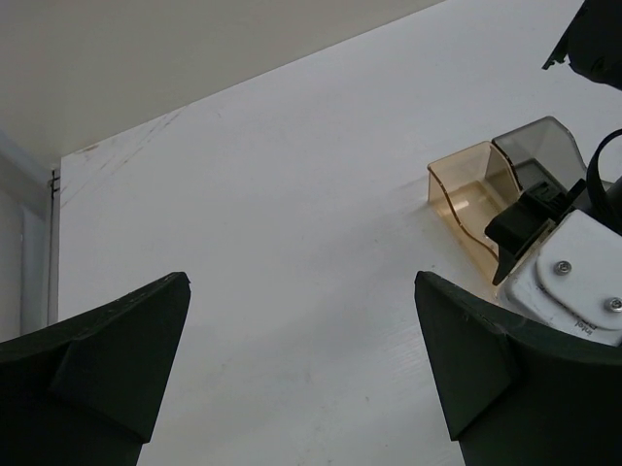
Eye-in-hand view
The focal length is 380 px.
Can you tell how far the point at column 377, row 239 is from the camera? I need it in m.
0.463

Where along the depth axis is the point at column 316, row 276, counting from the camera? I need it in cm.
45.2

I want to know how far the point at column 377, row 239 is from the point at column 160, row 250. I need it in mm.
292

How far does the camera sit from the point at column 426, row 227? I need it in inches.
18.1

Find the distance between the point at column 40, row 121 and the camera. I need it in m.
0.616

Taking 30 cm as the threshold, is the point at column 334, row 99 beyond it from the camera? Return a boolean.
true

